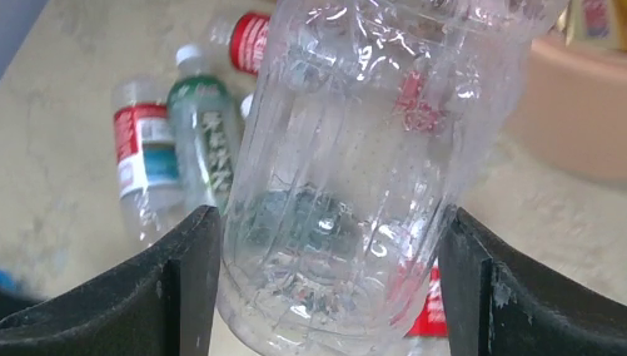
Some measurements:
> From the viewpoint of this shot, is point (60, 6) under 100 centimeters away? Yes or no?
Yes.
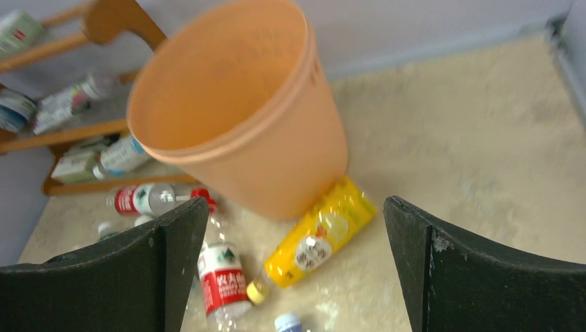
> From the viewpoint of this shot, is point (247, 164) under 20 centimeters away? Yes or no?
No.
